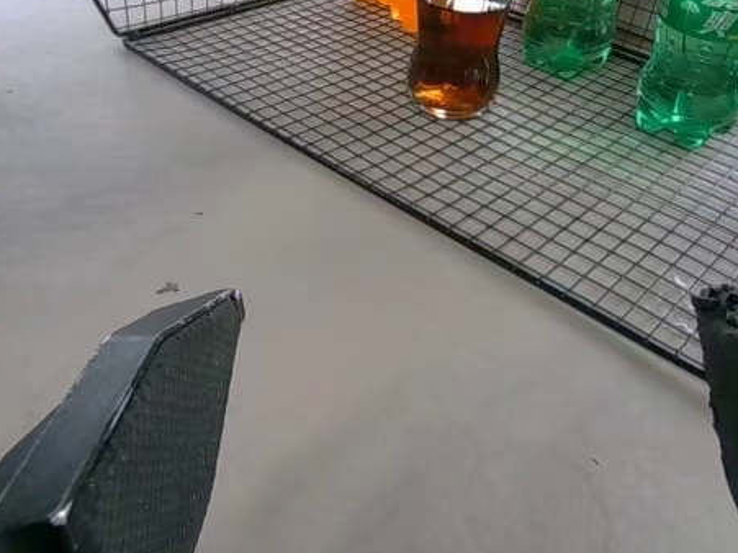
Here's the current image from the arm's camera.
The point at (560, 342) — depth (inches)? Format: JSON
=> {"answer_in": 9.5}
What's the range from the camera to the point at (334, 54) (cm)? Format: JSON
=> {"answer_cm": 42.5}
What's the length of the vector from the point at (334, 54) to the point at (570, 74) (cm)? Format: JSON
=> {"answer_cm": 15.4}
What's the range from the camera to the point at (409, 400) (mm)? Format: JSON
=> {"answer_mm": 219}
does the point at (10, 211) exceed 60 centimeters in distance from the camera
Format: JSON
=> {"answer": false}
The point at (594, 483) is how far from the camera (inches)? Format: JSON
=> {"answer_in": 7.8}
